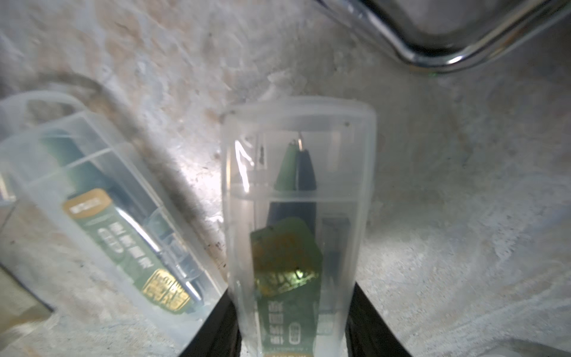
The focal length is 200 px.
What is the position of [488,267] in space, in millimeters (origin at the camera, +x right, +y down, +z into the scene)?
(114, 49, 114)

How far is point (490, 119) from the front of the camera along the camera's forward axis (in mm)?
83

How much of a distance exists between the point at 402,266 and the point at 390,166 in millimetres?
61

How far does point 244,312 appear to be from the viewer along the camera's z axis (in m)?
0.078

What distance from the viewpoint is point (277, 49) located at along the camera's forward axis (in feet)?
0.250

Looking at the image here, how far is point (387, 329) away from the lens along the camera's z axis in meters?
0.066

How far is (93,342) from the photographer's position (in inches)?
5.98

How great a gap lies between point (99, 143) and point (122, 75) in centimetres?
2.8

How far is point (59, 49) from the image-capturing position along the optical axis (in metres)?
0.077

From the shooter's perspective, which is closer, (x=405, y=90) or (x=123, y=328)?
(x=405, y=90)

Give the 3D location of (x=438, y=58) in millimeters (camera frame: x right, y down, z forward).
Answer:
(55, -41, 75)

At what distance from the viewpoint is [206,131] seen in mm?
88

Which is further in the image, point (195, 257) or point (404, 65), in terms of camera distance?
point (195, 257)

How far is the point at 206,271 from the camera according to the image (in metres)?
0.114

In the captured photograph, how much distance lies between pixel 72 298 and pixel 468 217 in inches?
9.59

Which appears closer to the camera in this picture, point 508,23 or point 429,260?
point 508,23

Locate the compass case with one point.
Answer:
(298,216)

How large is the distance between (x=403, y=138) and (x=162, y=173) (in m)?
0.112
